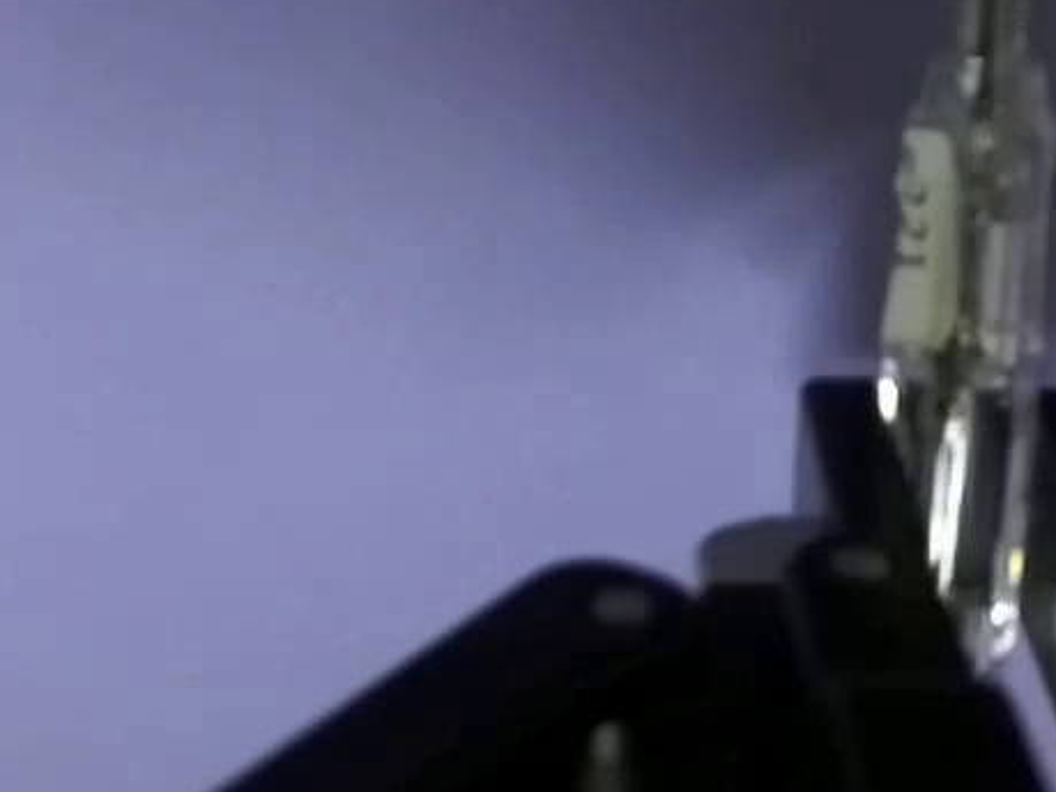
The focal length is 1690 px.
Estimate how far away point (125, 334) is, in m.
0.20
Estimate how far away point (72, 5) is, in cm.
18.2
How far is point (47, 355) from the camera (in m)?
0.20
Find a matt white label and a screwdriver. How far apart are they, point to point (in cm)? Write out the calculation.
Matt white label: at (926, 259), depth ~ 16.4 cm
Screwdriver: at (976, 136), depth ~ 16.4 cm
Difference in the image plane ~ 1.3 cm
Depth difference = 16.4 - 16.4 = 0.0 cm
Total distance = sqrt(difference in the image plane**2 + depth difference**2) = sqrt(1.3**2 + 0.0**2) = 1.3 cm
